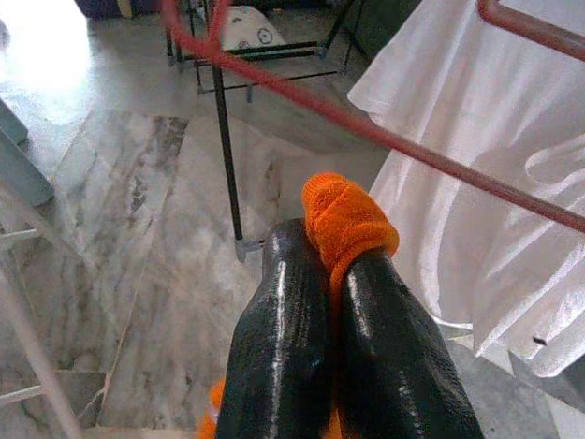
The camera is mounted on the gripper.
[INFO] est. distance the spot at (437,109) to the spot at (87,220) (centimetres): 79.8
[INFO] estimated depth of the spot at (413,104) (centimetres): 42.0
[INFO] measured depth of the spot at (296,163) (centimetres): 104.4
